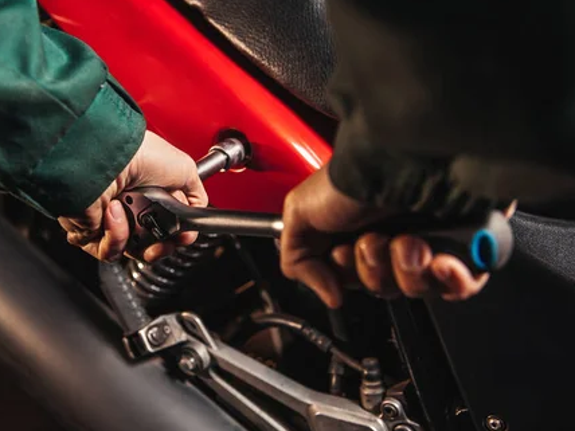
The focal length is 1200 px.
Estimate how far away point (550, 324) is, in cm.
89.7
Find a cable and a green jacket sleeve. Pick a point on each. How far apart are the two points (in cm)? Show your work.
Cable: pixel (308, 336), depth ~ 104.9 cm
Green jacket sleeve: pixel (11, 93), depth ~ 74.4 cm
Offset across the image ~ 28.5 cm
Depth offset = 104.9 - 74.4 = 30.5 cm
Distance = sqrt(offset across the image**2 + depth offset**2) = sqrt(28.5**2 + 30.5**2) = 41.7 cm
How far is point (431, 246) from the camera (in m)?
0.608
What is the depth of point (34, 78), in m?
0.754
